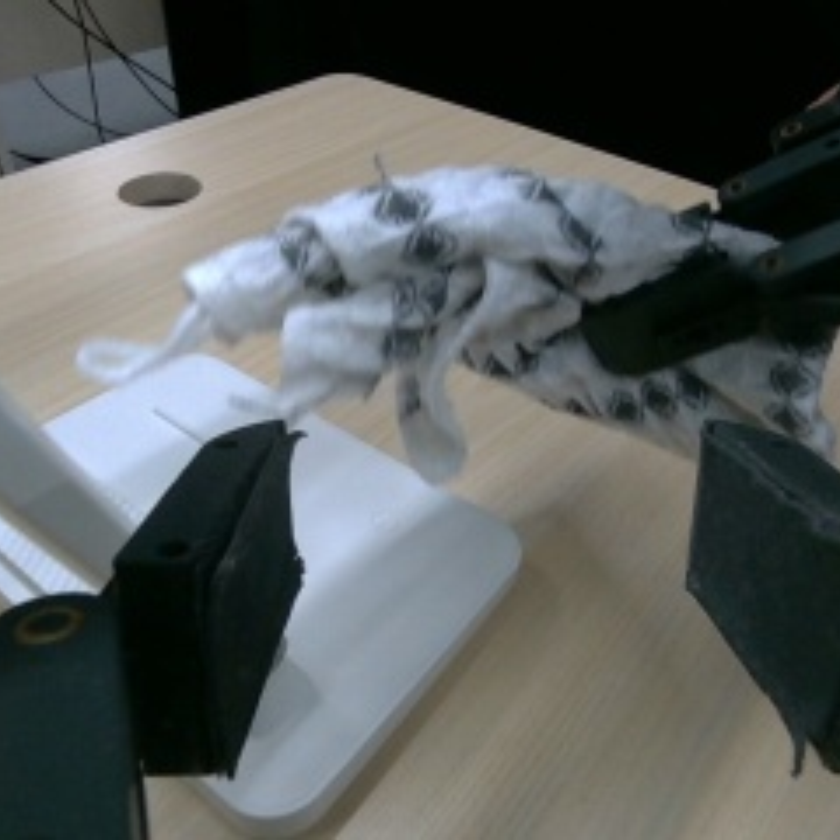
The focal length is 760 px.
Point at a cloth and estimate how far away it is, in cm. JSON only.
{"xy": [435, 271], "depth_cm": 15.8}
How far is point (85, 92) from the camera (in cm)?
209.9
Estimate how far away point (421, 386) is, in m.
0.175
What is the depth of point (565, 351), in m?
0.198
